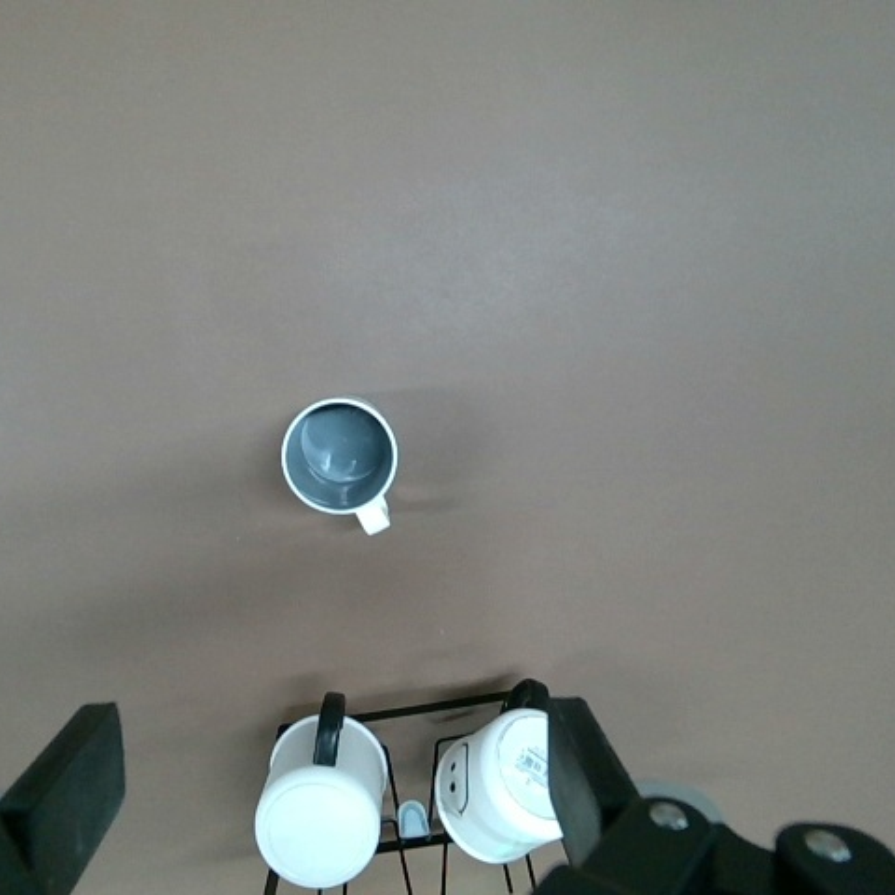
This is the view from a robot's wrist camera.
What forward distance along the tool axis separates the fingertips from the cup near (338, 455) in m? Roughly 0.438 metres
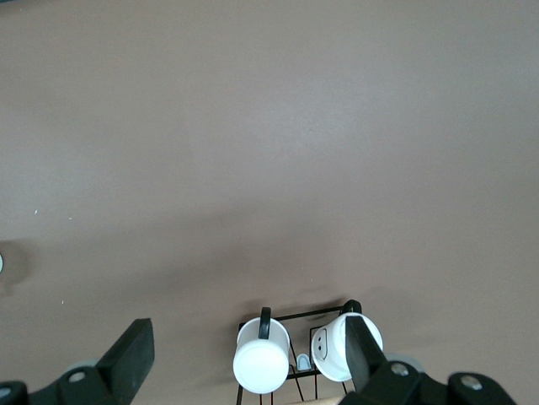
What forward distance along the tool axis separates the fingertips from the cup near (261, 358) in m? Roughly 0.317 metres
